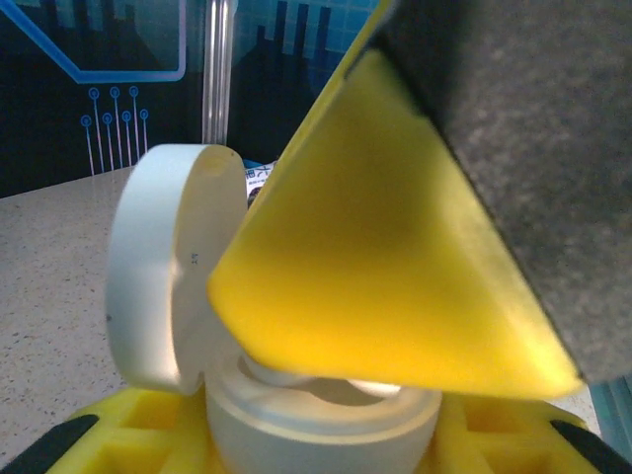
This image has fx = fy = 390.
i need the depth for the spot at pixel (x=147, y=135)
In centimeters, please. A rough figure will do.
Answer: approx. 69 cm
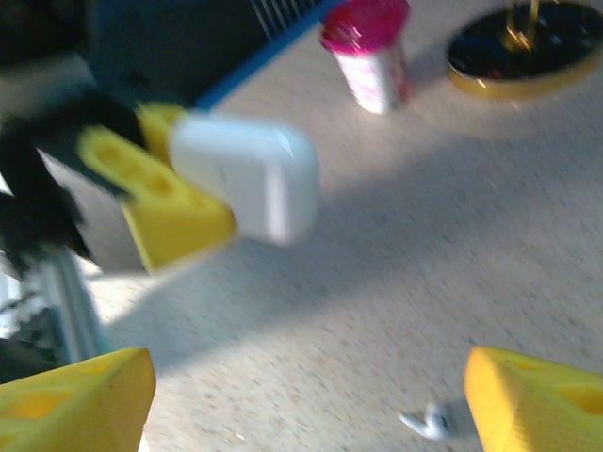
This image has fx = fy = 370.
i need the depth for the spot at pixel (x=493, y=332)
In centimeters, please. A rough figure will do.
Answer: approx. 27 cm
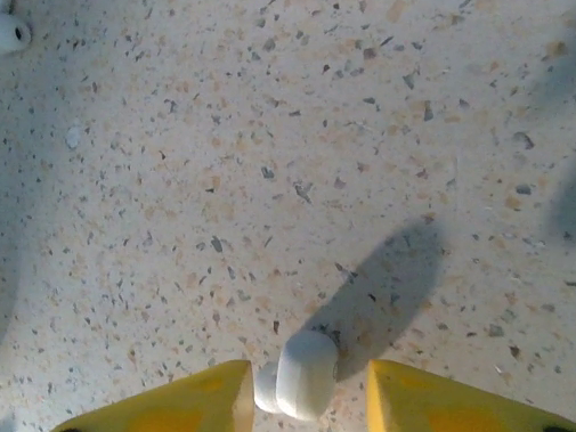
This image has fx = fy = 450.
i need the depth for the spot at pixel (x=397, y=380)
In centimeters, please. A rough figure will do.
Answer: approx. 8 cm
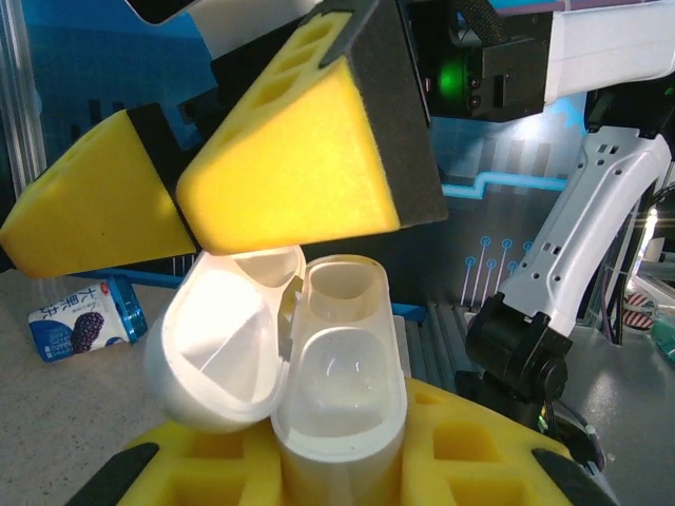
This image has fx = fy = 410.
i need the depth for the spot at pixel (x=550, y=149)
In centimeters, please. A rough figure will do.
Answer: approx. 65 cm
